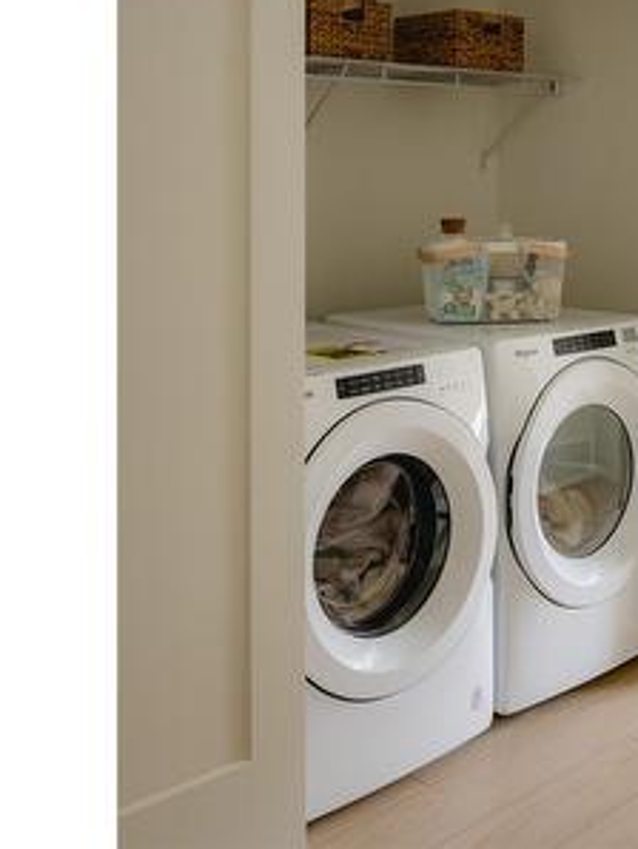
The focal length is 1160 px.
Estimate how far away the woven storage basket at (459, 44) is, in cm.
323.0
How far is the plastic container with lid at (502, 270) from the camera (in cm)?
298.1
